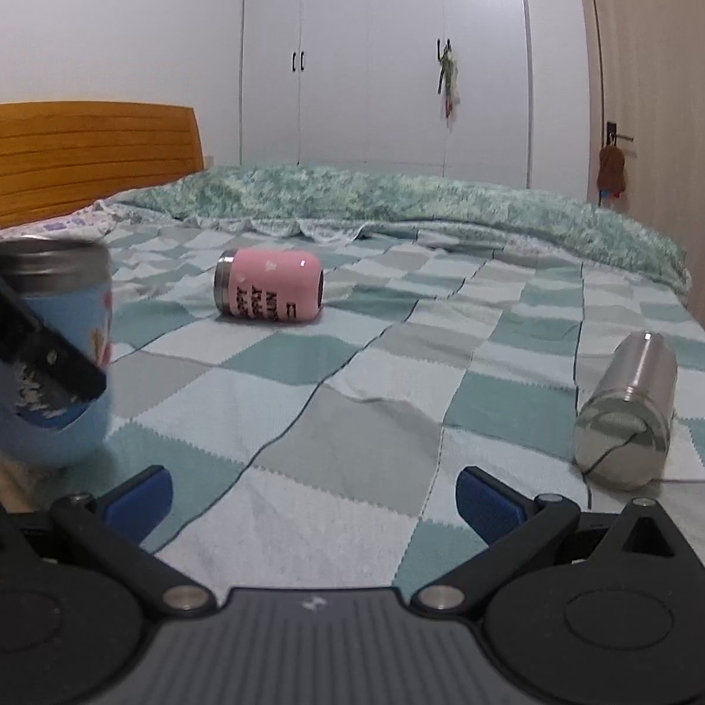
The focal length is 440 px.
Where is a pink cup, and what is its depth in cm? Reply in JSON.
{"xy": [268, 286], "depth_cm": 46.9}
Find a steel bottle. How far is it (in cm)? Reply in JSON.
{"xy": [628, 410], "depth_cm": 19.9}
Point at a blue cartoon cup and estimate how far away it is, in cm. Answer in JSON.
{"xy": [63, 437], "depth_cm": 18.4}
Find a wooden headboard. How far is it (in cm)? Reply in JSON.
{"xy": [64, 160], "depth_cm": 142.7}
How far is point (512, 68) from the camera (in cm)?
157.9
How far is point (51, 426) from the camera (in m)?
0.177
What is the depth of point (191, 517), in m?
0.201
